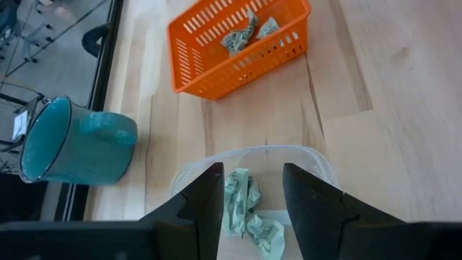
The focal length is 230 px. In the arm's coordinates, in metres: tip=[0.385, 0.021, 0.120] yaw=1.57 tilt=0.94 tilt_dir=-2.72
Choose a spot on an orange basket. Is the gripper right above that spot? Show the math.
Orange basket: pixel (211, 73)
Going straight down, the gripper lands at: (311, 208)
Gap right in the image ≈ -0.062 m
Gap up in the image ≈ 0.123 m
Image right, in the arm's axes = (cos(yaw), sin(yaw)) = (cos(1.57), sin(1.57)) = (0.001, 1.000)
Image up, in the arm's axes = (-sin(yaw), cos(yaw)) = (-1.000, 0.001)
Move = gap right · image right + gap up · image up = -0.062 · (0.001, 1.000) + 0.123 · (-1.000, 0.001) = (-0.123, -0.062) m
Goal = tip + move = (0.385, 0.021) + (-0.123, -0.062) = (0.262, -0.041) m
Length of the move = √((-0.123)² + (-0.062)²) = 0.138 m
Lined up (within 0.02 m)? 0.138 ≥ 0.02, so no
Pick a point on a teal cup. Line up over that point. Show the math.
Teal cup: pixel (81, 140)
Going straight down, the gripper lands at: (311, 208)
Gap right in the image ≈ -0.232 m
Gap up in the image ≈ 0.083 m
Image right, in the arm's axes = (cos(yaw), sin(yaw)) = (cos(1.57), sin(1.57)) = (0.001, 1.000)
Image up, in the arm's axes = (-sin(yaw), cos(yaw)) = (-1.000, 0.001)
Move = gap right · image right + gap up · image up = -0.232 · (0.001, 1.000) + 0.083 · (-1.000, 0.001) = (-0.083, -0.232) m
Goal = tip + move = (0.385, 0.021) + (-0.083, -0.232) = (0.302, -0.211) m
Length of the move = √((-0.083)² + (-0.232)²) = 0.246 m
Lined up before moving (within 0.02 m)? 0.246 ≥ 0.02, so no
